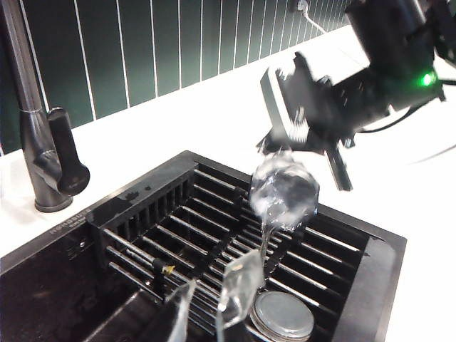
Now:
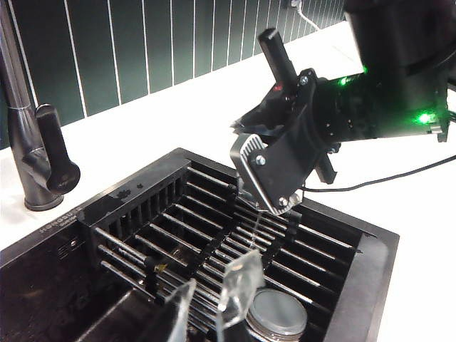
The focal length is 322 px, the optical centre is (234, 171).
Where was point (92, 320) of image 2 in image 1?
[100, 321]
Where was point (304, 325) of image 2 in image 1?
[311, 328]
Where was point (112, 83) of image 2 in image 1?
[121, 86]
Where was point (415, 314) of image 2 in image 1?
[423, 318]
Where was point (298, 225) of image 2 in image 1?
[304, 228]
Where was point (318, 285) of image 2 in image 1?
[325, 288]
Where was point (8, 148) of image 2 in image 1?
[20, 150]
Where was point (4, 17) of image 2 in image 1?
[17, 22]
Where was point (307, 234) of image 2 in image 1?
[314, 237]
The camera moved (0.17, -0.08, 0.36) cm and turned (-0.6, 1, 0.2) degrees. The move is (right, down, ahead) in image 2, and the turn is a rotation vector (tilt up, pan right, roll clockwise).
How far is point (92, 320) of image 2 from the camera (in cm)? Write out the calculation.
In image 1: (100, 321)
Lens distortion: small
With the camera's turn undone = (100, 321) rotated by (0.6, -1, -0.2) degrees = (95, 318)
Shift in x = 95 - 92 = 3 px, too small to triangulate
Estimated depth: about 50.9 cm
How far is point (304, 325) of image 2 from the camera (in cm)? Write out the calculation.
In image 1: (311, 328)
Lens distortion: small
With the camera's turn undone = (311, 328) rotated by (0.6, -1, -0.2) degrees = (305, 323)
Shift in y = 323 - 325 = -2 px, too small to triangulate
Estimated depth: about 39.0 cm
